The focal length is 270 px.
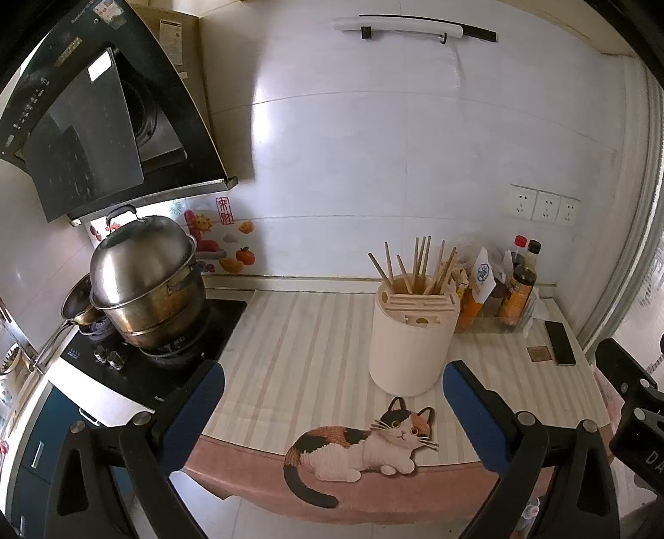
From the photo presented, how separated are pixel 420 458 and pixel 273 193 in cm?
64.3

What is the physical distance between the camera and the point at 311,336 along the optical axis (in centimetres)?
61.3

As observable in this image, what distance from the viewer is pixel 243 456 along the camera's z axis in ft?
1.220

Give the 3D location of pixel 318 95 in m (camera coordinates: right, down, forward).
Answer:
(-0.028, -0.363, 0.469)

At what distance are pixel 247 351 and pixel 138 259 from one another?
1.066ft

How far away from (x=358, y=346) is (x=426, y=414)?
0.217 meters

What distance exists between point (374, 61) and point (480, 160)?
1.026 ft

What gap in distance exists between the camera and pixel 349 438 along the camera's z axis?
0.400 meters

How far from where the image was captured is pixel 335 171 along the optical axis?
1.866 ft

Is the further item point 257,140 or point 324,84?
point 257,140

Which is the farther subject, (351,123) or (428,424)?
(351,123)

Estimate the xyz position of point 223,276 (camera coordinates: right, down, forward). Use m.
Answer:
(-0.338, 0.019, 0.782)

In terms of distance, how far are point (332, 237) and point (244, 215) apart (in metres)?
0.236

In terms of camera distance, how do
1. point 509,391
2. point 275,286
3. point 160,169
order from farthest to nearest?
point 275,286
point 160,169
point 509,391

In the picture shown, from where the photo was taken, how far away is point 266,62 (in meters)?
0.426

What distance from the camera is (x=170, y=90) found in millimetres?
327

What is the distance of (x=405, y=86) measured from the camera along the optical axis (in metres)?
0.432

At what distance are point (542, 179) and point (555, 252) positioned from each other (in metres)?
0.233

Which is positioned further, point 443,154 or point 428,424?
point 443,154

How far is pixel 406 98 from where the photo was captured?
1.476ft

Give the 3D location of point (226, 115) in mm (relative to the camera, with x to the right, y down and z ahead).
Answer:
(-241, -359, 503)

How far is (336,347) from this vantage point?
1.906 feet

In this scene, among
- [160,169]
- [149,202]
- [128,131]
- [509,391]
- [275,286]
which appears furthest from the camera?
[275,286]
